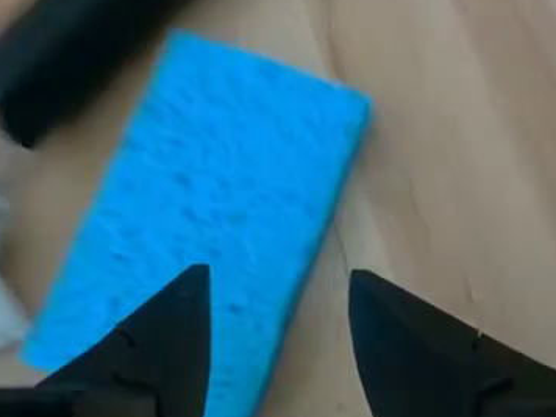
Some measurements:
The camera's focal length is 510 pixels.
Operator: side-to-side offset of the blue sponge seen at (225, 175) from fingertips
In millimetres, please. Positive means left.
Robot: 14
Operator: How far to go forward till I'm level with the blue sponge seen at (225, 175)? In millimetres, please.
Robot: 35
